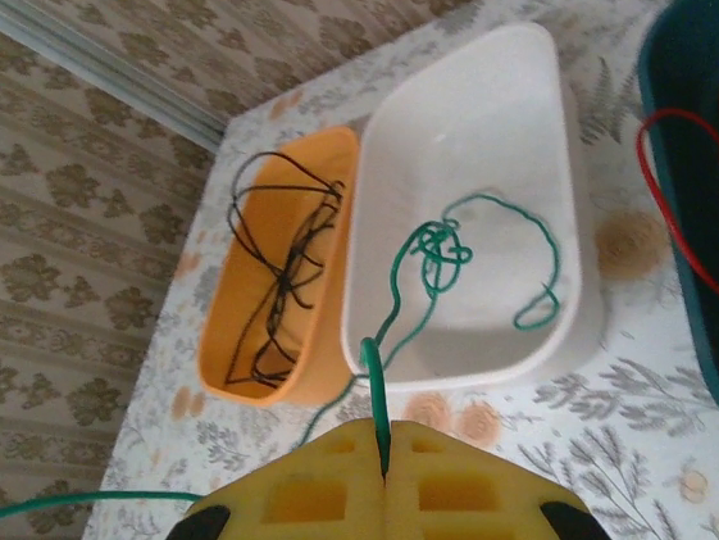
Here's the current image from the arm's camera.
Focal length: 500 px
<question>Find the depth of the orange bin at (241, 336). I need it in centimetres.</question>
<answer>48.9 centimetres</answer>
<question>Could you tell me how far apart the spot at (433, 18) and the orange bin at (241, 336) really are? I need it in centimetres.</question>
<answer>38.8 centimetres</answer>
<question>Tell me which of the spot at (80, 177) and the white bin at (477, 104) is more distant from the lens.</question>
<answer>the spot at (80, 177)</answer>
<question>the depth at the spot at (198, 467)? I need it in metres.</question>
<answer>0.521 metres</answer>
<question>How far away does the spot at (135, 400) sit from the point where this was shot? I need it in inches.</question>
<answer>26.9 inches</answer>
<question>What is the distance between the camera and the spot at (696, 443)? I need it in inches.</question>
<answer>9.1 inches</answer>
